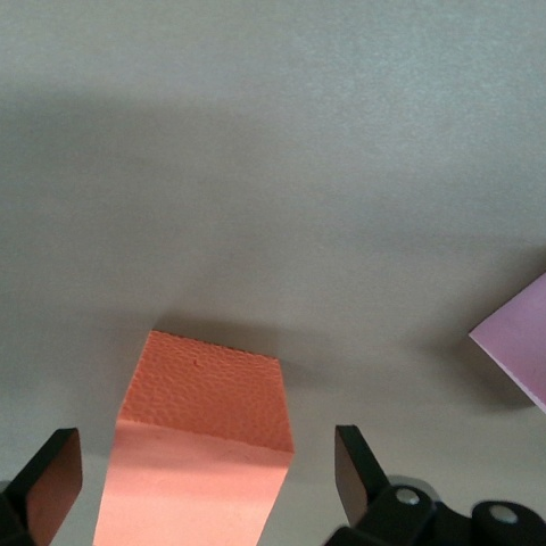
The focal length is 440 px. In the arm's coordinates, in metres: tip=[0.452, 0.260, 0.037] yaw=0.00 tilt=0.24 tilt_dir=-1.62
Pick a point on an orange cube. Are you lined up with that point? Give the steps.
Orange cube: pixel (198, 444)
Spot straight below the gripper: (208, 435)
Gap right in the image ≈ -0.002 m
Gap up in the image ≈ 0.011 m (measured parallel to the ground, though from here the point appears below the landing spot)
Image right, in the arm's axes = (cos(yaw), sin(yaw)) = (cos(0.00), sin(0.00)) = (1.000, 0.000)
Image up, in the arm's axes = (-sin(yaw), cos(yaw)) = (0.000, 1.000)
Move = gap right · image right + gap up · image up = -0.002 · (1.000, 0.000) + 0.011 · (0.000, 1.000) = (-0.002, 0.011) m
New position = tip + move = (0.452, 0.260) + (-0.002, 0.011) = (0.450, 0.271) m
Length of the move = √((-0.002)² + 0.011²) = 0.011 m
Lined up (within 0.02 m)? 0.011 < 0.02, so yes
